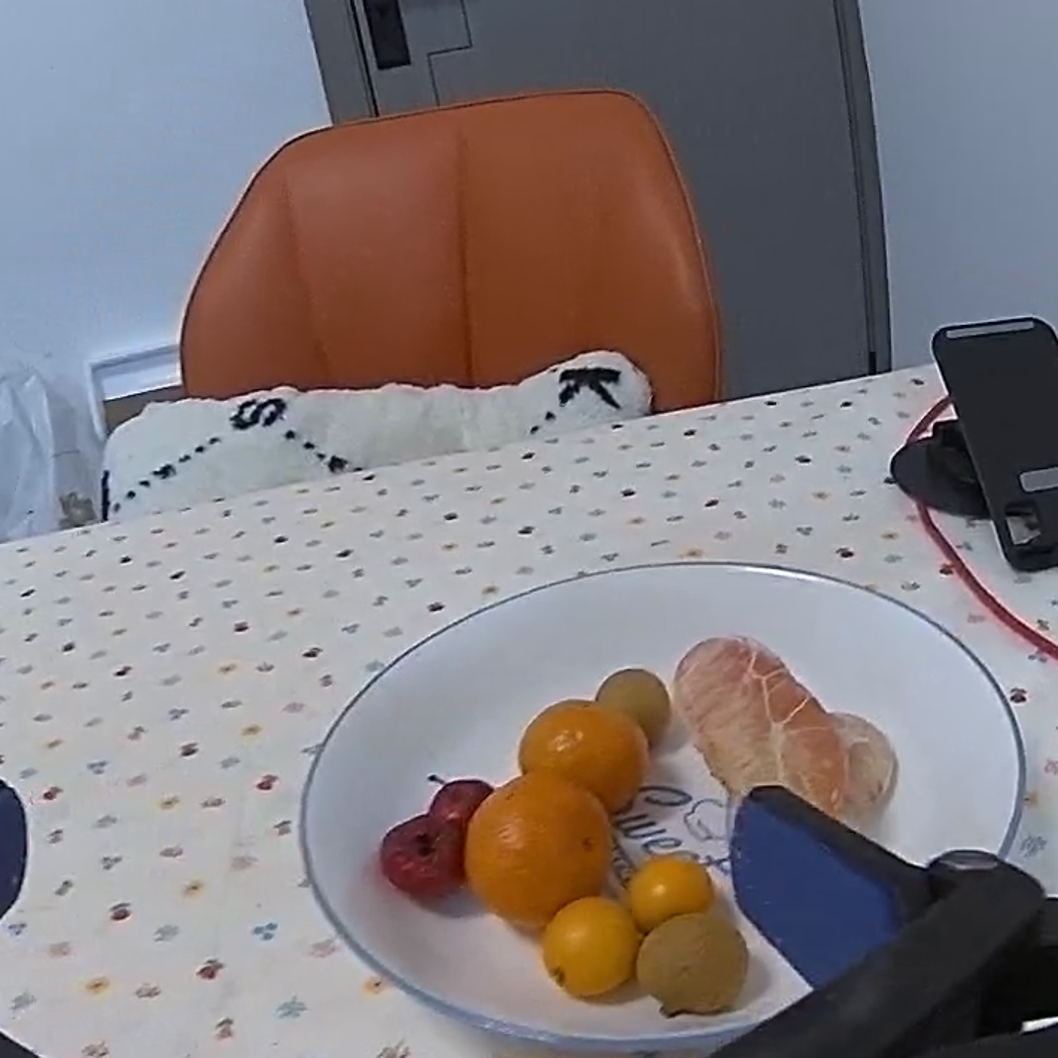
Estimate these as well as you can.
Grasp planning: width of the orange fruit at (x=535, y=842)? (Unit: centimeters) About 4.2 cm.
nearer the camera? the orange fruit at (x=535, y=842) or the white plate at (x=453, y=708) The orange fruit.
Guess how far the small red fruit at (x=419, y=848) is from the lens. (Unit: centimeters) About 30.6 cm.
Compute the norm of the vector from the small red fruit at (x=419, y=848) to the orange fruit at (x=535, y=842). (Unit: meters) About 0.038 m.
